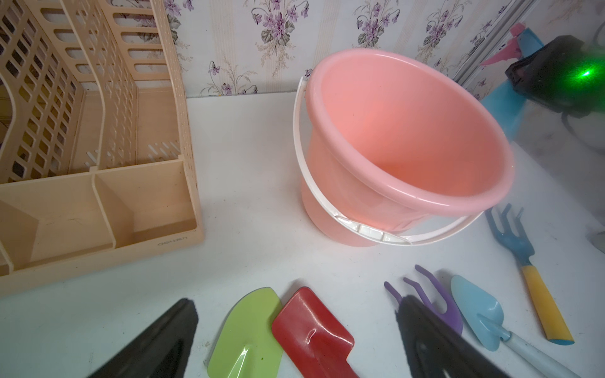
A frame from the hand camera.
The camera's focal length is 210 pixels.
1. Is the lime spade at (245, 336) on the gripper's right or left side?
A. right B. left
B
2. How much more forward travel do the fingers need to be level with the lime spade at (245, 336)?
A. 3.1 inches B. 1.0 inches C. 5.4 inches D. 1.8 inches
A
